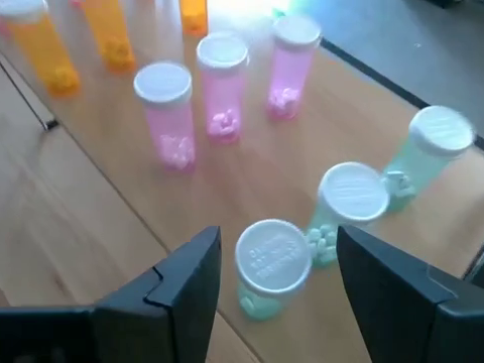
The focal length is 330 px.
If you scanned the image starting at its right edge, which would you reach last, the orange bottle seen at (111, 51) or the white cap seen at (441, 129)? the orange bottle
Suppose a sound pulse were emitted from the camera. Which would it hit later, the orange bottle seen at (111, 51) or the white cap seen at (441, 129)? the orange bottle
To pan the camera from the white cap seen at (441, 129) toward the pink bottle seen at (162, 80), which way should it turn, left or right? left
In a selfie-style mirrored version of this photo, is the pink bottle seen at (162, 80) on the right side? yes
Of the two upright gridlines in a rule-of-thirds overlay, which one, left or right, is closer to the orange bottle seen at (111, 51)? left
